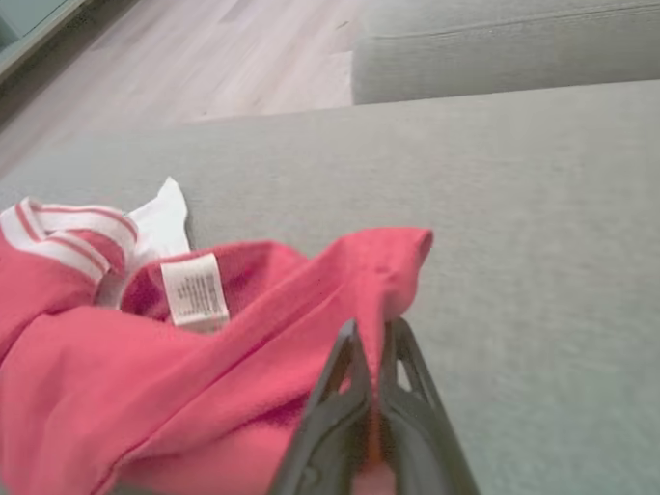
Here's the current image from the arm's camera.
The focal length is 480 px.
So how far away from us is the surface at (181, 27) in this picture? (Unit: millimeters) About 1898 mm from the camera.
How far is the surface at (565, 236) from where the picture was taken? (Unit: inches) Maybe 8.2 in.
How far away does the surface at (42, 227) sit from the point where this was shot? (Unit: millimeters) Around 273 mm.
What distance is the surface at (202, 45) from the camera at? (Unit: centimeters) Maybe 169.9 cm.
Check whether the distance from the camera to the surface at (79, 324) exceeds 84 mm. yes
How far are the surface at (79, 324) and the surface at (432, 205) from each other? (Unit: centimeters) 17.4 cm or so.
